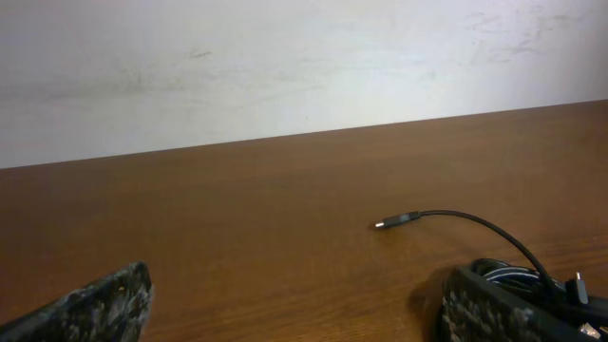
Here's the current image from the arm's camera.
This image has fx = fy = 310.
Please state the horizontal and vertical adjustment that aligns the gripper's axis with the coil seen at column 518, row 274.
right 7.5 in / down 5.1 in

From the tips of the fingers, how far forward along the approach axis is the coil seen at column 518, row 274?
5.3 in

